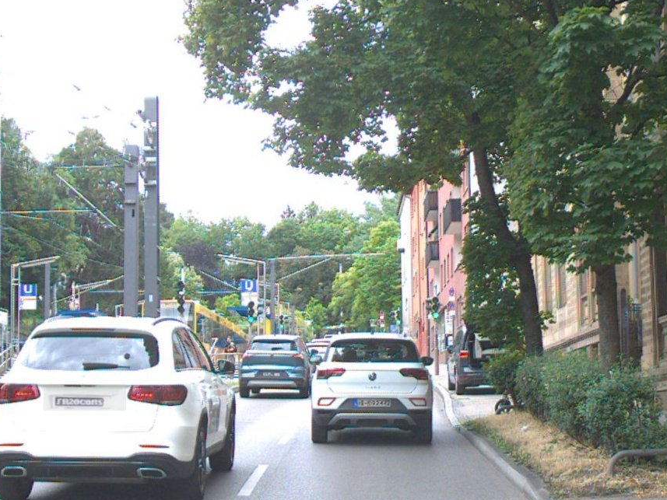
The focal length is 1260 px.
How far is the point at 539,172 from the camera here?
12.7m

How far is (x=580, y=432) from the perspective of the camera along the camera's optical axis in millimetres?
14498

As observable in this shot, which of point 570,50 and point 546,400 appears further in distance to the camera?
point 546,400

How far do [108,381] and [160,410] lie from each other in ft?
1.54

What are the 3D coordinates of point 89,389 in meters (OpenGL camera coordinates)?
(-1.97, -1.08, -10.15)

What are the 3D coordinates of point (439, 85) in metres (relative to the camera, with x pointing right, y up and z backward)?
(1.36, 2.00, -16.22)

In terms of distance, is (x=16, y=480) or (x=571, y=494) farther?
(x=571, y=494)

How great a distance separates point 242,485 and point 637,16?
5.81 metres

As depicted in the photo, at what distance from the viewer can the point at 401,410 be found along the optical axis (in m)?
17.1

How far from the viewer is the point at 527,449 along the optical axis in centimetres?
1492

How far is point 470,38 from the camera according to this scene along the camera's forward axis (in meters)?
14.8

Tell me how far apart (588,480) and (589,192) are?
8.43 ft

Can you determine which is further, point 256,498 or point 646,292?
point 646,292

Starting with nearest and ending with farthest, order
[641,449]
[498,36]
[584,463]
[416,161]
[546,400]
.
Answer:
1. [641,449]
2. [584,463]
3. [498,36]
4. [546,400]
5. [416,161]

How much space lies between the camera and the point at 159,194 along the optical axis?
30.9 m

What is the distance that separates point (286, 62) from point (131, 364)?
6269 mm

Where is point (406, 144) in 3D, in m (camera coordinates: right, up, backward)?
(1.38, 1.87, -23.56)

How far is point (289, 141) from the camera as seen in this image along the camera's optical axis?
19.6 meters

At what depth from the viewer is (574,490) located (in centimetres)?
1137

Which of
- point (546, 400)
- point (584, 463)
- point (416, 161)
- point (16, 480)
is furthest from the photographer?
point (416, 161)

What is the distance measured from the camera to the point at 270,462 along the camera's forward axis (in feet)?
49.4

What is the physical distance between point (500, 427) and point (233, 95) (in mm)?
6920

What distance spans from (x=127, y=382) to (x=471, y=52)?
630 centimetres
